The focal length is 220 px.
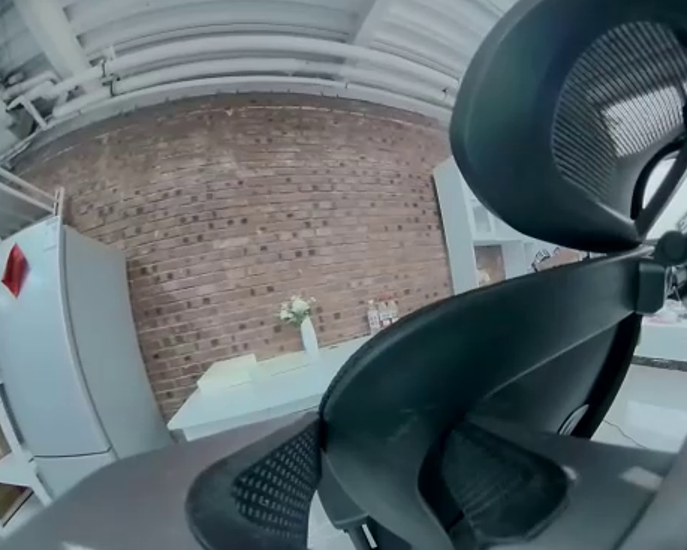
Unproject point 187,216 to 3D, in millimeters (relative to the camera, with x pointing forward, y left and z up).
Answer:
(1234, 909, 354)

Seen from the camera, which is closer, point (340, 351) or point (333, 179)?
point (340, 351)

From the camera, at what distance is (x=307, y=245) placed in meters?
1.421

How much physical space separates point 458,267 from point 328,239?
0.989 meters

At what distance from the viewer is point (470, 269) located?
57.64 inches

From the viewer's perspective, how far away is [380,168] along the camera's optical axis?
64.20 inches

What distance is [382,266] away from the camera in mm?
1553

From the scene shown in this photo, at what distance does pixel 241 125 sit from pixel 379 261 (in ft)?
4.298

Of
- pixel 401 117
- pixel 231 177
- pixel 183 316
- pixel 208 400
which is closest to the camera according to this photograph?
pixel 208 400

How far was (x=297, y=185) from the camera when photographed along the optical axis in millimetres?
1439

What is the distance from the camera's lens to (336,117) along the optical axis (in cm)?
156.9

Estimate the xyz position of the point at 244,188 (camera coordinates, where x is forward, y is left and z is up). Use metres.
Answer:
(1.343, 0.604, 0.529)

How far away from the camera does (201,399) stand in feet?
2.697

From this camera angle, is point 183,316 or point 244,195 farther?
point 244,195

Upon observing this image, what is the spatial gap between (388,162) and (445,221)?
632 mm

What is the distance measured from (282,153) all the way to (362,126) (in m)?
0.667

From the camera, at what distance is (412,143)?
1749mm

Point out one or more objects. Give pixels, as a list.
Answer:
- headrest (600, 107)
